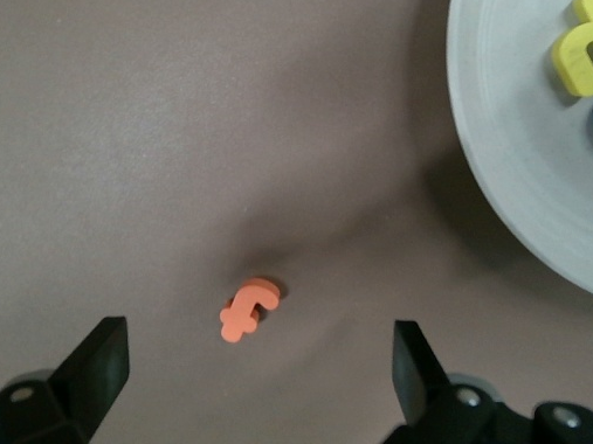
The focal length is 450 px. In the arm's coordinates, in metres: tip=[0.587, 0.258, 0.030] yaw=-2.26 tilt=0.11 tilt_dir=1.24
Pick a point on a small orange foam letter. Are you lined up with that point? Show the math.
Small orange foam letter: at (240, 318)
Where the gripper would land: (275, 295)
Offset right in the picture: about -0.015 m
Offset up in the picture: about -0.011 m
Picture right, in the arm's axes = (cos(yaw), sin(yaw)) = (cos(-2.26), sin(-2.26)) = (-0.636, -0.772)
Picture up, in the arm's axes = (-sin(yaw), cos(yaw)) = (0.772, -0.636)
Move = offset right * picture right + offset up * picture up = -0.015 * (-0.636, -0.772) + (-0.011) * (0.772, -0.636) = (0.001, 0.019) m
Target = tip + move = (0.587, 0.258) + (0.001, 0.019) = (0.588, 0.277) m
Distance to move = sqrt(0.001^2 + 0.019^2) = 0.019 m
Lined up (within 0.02 m)? 0.019 < 0.02, so yes
